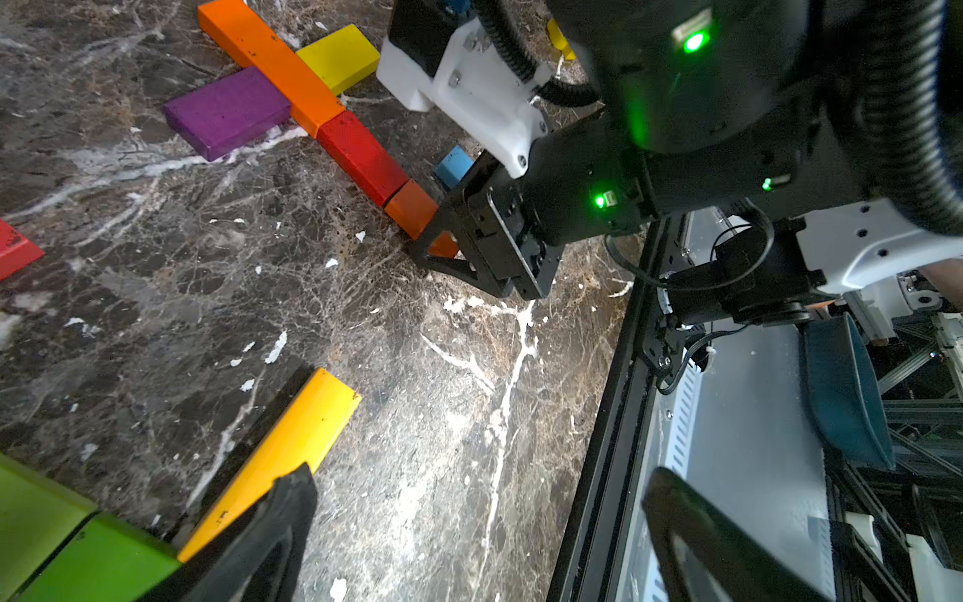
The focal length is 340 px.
the purple block seen at (225, 114) left-right relation to gripper - Left.
the long orange bar seen at (232, 23) horizontal side vs hand - Left.
forward reach from fingertips to the long orange bar seen at (232, 23) - 197 millimetres.
sideways move to the yellow bar seen at (299, 442) - Left 89 millimetres.
the purple block seen at (225, 114) approach depth from the gripper tips - 156 millimetres.
remaining stroke from fingertips to the yellow bar seen at (299, 442) - 60 millimetres.
